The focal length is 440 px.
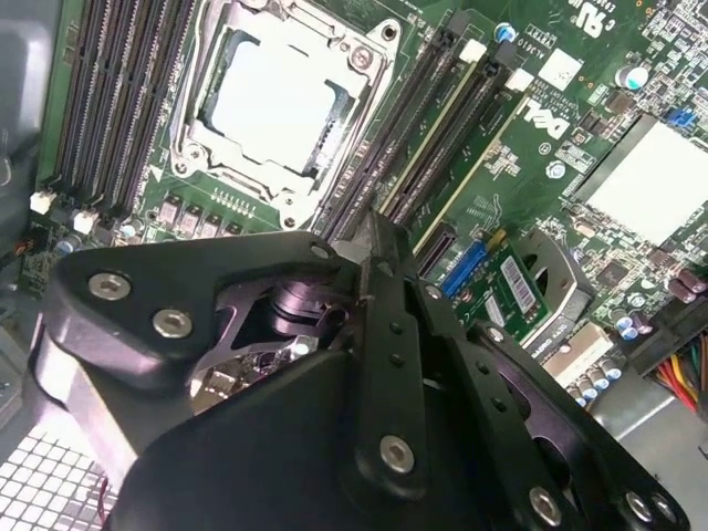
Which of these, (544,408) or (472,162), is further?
(472,162)

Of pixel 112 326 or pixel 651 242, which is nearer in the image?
pixel 112 326

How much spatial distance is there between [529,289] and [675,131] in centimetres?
9.3

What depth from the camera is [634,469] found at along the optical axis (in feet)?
0.30

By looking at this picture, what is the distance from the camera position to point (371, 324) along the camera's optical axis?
0.310 feet

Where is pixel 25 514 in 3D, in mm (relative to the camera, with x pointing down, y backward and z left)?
(101, -173, 130)

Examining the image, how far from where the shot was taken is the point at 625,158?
0.18 meters

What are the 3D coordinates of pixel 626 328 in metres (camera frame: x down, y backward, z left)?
(0.034, -0.225, -0.142)

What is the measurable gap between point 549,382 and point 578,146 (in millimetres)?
120

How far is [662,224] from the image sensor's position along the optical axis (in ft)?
0.64

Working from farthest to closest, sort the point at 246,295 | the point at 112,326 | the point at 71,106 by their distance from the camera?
the point at 71,106
the point at 246,295
the point at 112,326

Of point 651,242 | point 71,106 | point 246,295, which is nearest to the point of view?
point 246,295

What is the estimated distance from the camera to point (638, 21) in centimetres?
16.4

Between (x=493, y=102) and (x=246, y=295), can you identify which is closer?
(x=246, y=295)

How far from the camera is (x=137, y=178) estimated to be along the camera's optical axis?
207mm

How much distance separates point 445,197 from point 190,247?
11.4 centimetres

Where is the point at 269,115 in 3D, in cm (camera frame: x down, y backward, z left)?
(-6.1, -18.2, 3.5)

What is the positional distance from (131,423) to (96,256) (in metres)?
0.03

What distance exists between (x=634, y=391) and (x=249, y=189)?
0.762ft

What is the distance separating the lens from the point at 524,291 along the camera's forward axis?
165 millimetres

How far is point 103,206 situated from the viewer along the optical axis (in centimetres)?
20.9

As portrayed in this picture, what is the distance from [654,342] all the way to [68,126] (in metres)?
0.30

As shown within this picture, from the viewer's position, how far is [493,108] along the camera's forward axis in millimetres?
170
